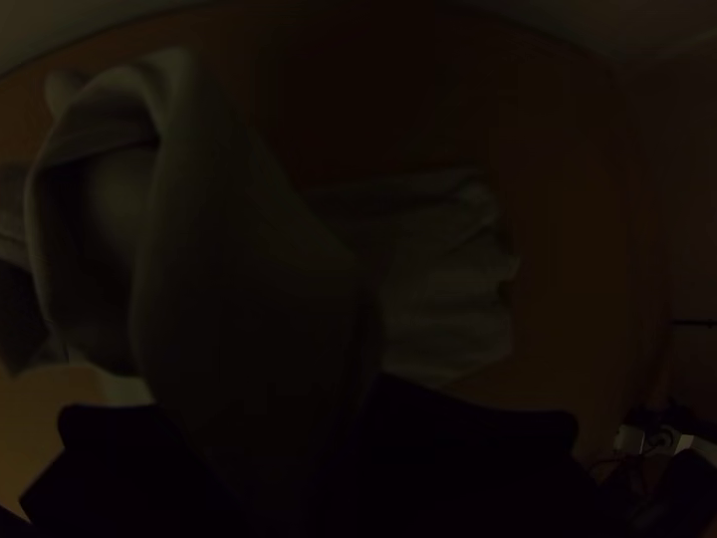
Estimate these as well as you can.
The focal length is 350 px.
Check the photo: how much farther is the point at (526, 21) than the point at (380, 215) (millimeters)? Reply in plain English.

Along the viewing axis, the point at (526, 21) lies beyond the point at (380, 215) by 168 mm.

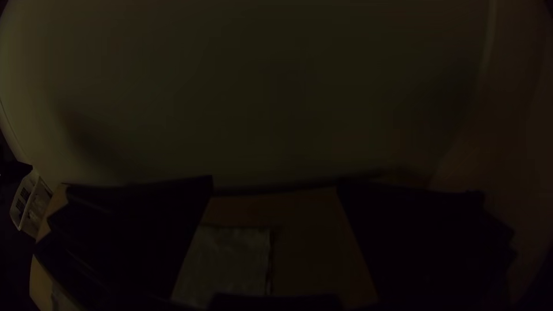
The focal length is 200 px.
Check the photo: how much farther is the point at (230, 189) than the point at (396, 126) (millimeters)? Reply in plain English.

Along the viewing axis, the point at (230, 189) lies beyond the point at (396, 126) by 65 mm.

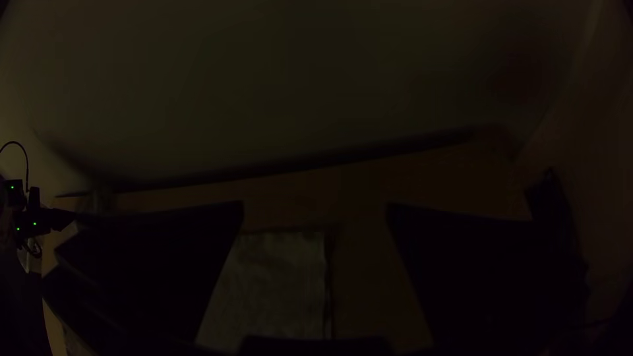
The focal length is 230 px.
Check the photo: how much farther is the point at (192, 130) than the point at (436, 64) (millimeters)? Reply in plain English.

Along the viewing axis, the point at (192, 130) lies beyond the point at (436, 64) by 37 mm.

